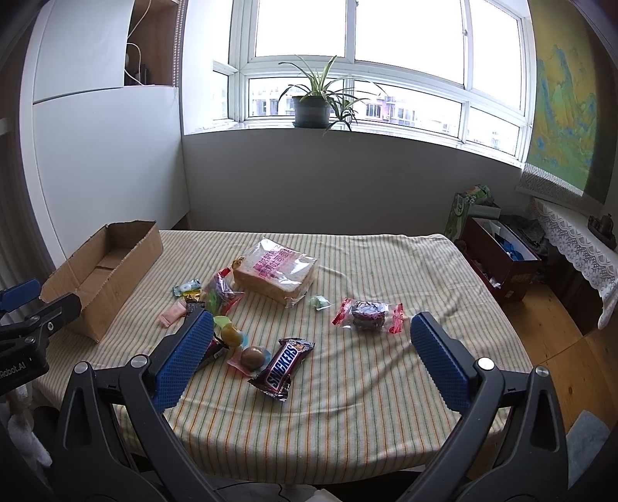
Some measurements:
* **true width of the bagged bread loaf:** 10.7 cm
